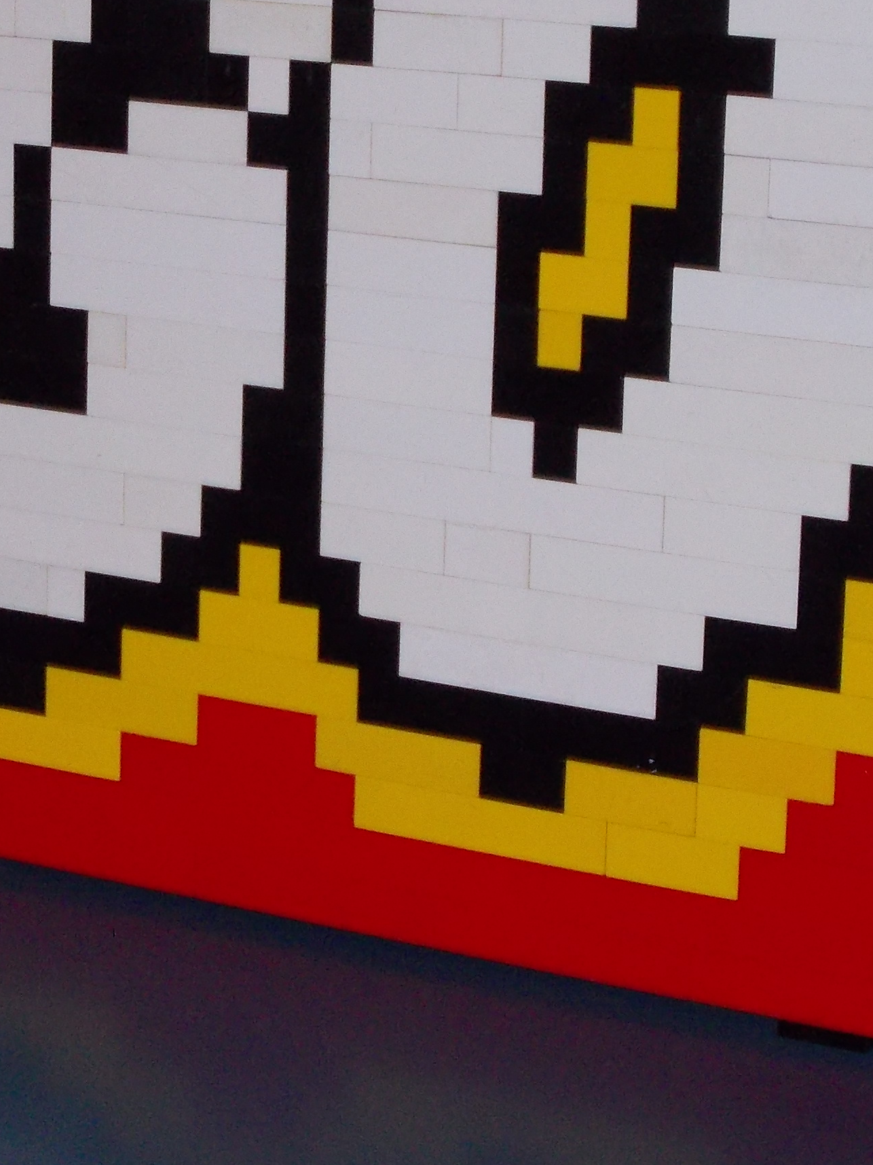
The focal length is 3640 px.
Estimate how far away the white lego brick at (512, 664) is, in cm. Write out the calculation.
Edge pixels: (400, 651), (656, 685)
True size: about 4.4 cm
Apparent size = sqrt((656 - 400)^2 + (685 - 651)^2) = 258 px
Distance from the camera = focal length * true size / apparent size = 3640 * 4.4 / 258 = 62.1 cm
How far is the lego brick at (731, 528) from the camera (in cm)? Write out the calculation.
Edge pixels: (663, 528), (800, 537)
True size: about 2.3 cm
Apparent size = sqrt((800 - 663)^2 + (537 - 528)^2) = 137 px
Distance from the camera = focal length * true size / apparent size = 3640 * 2.3 / 137 = 61.1 cm
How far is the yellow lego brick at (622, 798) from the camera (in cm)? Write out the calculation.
Edge pixels: (564, 787), (696, 811)
True size: about 2.3 cm
Apparent size = sqrt((696 - 564)^2 + (811 - 787)^2) = 134 px
Distance from the camera = focal length * true size / apparent size = 3640 * 2.3 / 134 = 62.5 cm
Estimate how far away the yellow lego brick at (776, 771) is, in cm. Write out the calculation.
Edge pixels: (698, 759), (834, 778)
True size: about 2.3 cm
Apparent size = sqrt((834 - 698)^2 + (778 - 759)^2) = 137 px
Distance from the camera = focal length * true size / apparent size = 3640 * 2.3 / 137 = 61.1 cm
